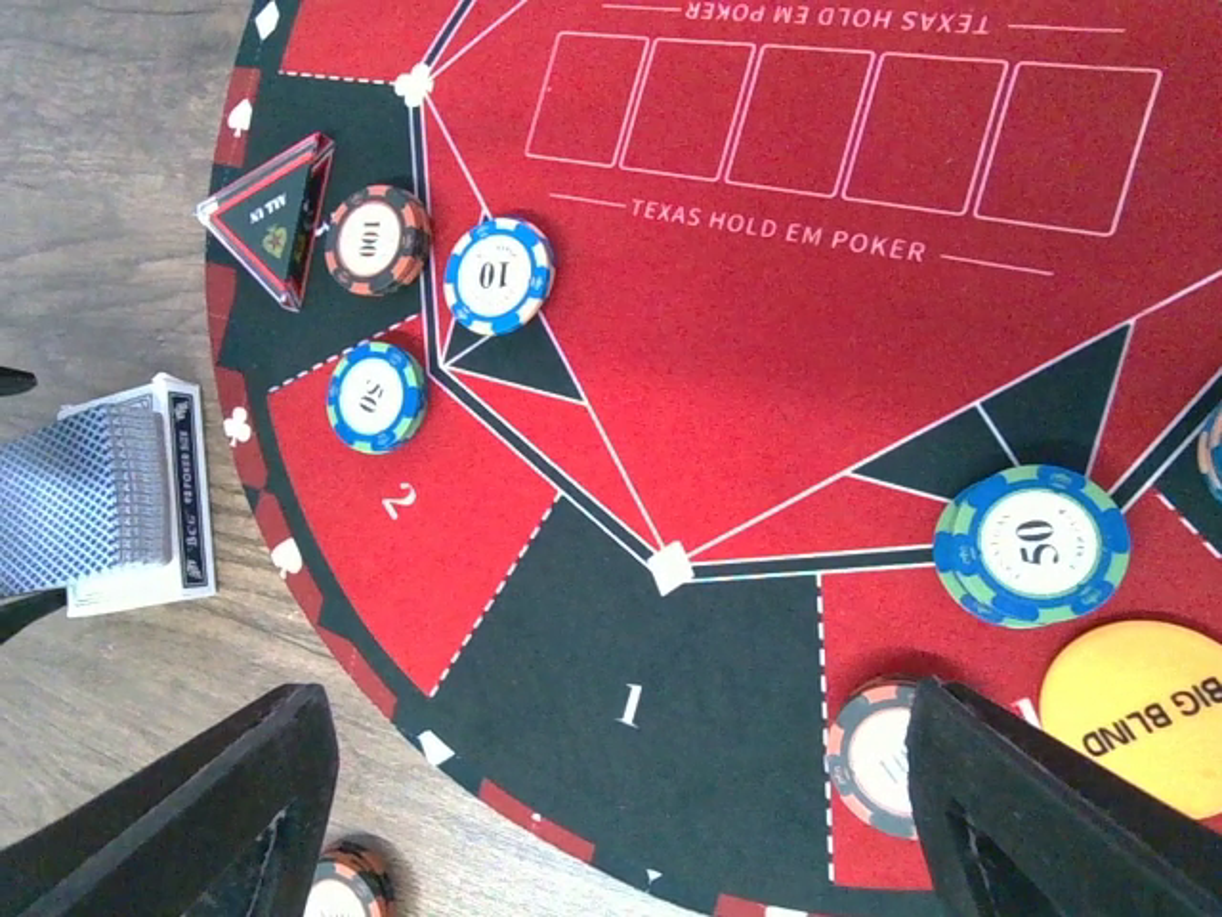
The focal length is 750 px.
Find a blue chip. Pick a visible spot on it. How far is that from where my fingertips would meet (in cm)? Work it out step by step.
Where the fingertips would meet: at (619, 727), depth ≈ 9.5 cm
Blue chip: at (503, 266), depth ≈ 25.2 cm
Forward = object depth - fingertip depth = 25.2 - 9.5 = 15.7 cm
Right of the fingertips ≈ -3.7 cm
Down from the fingertips ≈ -9.9 cm
Total distance = √(forward² + right² + down²) = √(15.7² + (-3.7)² + (-9.9)²) = 18.9 cm
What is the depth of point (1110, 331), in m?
0.20
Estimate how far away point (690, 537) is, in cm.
23.4
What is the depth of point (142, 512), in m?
0.28
